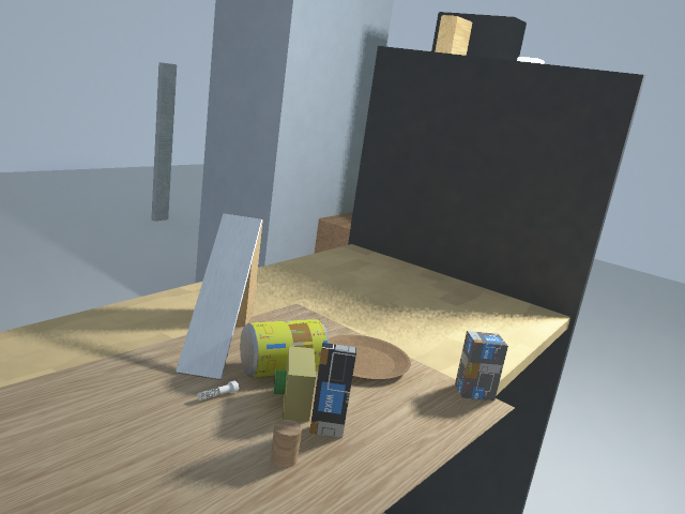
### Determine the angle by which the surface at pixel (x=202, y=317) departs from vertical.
46 degrees

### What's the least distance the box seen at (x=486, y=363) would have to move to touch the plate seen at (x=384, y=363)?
6.9 cm

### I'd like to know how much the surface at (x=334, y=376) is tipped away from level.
90 degrees

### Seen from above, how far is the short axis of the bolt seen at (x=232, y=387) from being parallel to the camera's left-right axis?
46 degrees

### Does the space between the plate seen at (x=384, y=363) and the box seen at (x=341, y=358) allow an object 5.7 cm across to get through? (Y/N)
Y

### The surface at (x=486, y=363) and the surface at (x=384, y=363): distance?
15.8 cm

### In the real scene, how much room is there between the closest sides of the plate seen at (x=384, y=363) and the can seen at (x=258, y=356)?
0.8 cm

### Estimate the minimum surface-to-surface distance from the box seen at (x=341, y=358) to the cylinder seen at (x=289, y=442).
4.5 cm

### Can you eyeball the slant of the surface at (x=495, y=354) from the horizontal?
90 degrees

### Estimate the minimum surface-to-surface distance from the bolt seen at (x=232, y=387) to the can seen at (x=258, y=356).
2.7 cm

